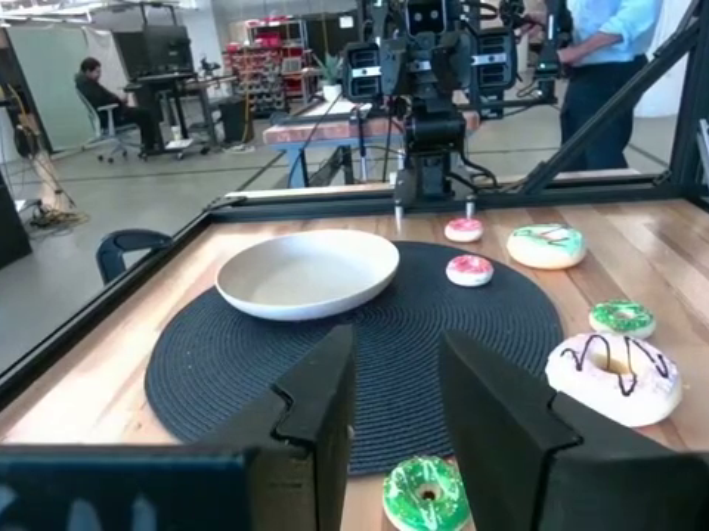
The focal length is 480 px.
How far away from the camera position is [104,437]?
0.351m

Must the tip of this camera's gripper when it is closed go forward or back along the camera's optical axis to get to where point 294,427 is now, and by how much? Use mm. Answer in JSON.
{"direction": "back", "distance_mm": 47}

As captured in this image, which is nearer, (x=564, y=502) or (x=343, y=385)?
(x=564, y=502)

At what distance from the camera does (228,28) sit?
475.1cm

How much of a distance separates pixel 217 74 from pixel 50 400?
5084 mm

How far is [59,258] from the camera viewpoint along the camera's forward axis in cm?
317.6

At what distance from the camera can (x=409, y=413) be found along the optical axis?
1.113 feet

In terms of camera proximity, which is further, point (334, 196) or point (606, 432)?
point (334, 196)

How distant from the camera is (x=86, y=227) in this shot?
3.675m

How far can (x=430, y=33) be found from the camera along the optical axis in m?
0.537

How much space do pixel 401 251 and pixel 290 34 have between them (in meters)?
4.629

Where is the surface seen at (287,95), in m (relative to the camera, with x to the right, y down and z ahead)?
(-0.665, -1.694, 4.780)

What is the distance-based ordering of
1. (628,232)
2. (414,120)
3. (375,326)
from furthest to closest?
(414,120) > (628,232) > (375,326)

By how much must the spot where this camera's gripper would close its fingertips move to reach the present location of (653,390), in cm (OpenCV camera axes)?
(17.9, 5.9, 18.9)

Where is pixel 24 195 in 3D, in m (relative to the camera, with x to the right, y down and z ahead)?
(-2.711, -0.576, 3.955)

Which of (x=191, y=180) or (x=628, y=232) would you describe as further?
(x=191, y=180)

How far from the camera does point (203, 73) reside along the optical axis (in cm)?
490.5

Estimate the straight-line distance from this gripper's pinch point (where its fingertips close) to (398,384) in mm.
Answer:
270

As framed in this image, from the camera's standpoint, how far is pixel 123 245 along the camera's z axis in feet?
2.111

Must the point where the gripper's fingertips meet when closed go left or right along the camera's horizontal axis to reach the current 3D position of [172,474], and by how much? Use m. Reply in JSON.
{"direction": "left", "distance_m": 0.025}

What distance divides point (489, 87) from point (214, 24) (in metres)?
4.998

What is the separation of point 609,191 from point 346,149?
1.680 metres

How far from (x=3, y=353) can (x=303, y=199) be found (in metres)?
2.058

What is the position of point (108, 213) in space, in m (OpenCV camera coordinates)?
(-1.944, -0.414, 3.810)

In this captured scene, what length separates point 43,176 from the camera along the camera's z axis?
4037 millimetres

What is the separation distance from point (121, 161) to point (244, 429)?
19.671 feet

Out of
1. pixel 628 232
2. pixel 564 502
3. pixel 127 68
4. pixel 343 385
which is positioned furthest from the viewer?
pixel 127 68
